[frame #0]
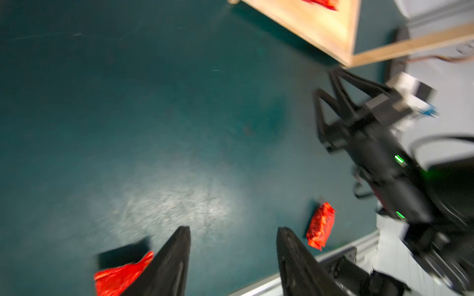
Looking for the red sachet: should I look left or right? right
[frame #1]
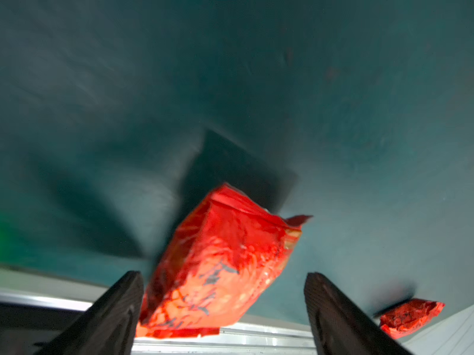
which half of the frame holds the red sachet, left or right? right
